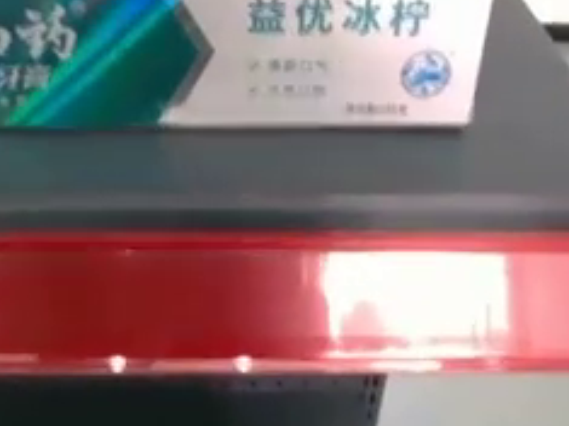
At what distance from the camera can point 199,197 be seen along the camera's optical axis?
222mm

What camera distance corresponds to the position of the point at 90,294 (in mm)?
218

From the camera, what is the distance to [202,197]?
22.2 centimetres

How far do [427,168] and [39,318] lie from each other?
0.12m

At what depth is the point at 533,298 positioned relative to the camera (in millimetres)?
222

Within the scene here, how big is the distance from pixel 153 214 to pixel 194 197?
1.2 centimetres

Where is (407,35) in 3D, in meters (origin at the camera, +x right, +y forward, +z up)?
(0.035, 0.241, 0.051)

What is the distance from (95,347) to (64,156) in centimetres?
6.0

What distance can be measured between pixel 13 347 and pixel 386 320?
0.11m

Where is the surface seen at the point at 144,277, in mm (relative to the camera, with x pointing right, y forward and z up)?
(-39, 218, -18)

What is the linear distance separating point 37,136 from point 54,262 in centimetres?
5.2

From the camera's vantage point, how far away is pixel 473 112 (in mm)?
264

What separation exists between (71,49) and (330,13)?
3.04 inches

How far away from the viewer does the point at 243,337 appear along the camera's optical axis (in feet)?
0.73

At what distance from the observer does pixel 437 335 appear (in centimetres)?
22.3

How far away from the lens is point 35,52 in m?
0.24

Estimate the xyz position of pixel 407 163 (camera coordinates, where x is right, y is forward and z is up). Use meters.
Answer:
(0.036, 0.238, 0.014)

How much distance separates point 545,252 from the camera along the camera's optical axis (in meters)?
0.22
